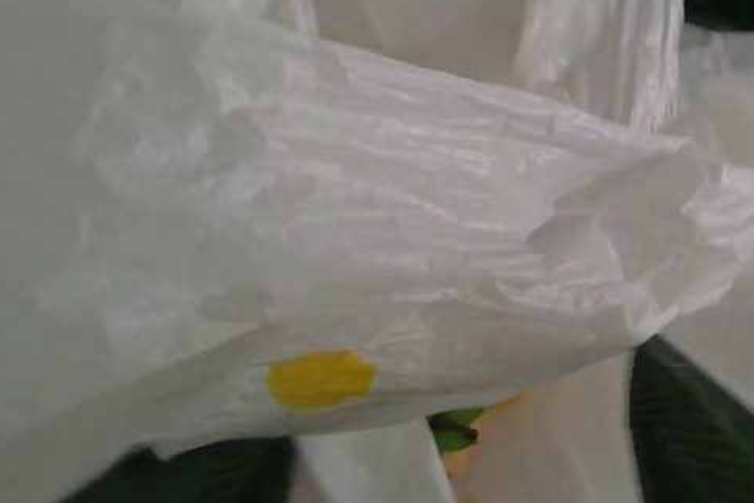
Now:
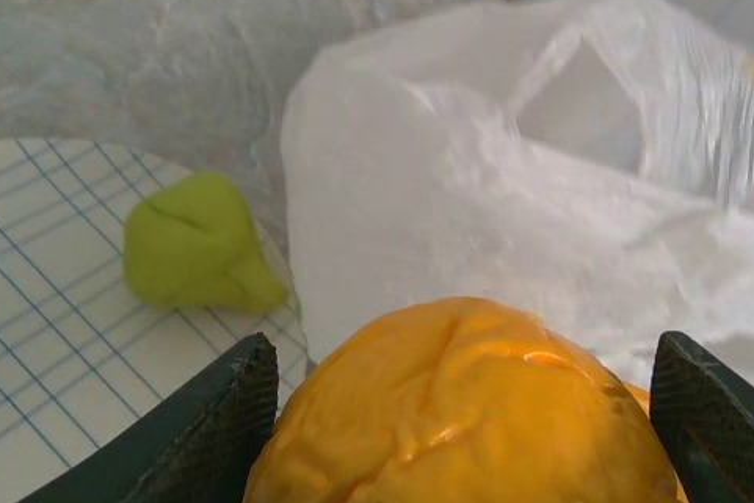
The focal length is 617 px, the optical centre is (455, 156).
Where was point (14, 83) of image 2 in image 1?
out of view
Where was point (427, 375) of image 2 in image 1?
moved
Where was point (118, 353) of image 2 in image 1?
out of view
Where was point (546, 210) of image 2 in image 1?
moved
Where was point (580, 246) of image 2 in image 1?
moved
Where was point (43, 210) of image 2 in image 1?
out of view
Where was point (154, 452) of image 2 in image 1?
on the gripper
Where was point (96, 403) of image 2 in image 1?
out of view
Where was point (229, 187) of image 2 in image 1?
out of view
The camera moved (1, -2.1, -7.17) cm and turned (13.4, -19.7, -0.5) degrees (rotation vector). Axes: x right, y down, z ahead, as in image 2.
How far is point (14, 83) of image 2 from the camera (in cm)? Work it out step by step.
In image 1: out of view, so can't triangulate
Depth: about 38.8 cm
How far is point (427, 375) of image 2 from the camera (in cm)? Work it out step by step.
In image 1: it moved, so can't triangulate
Depth: about 7.5 cm
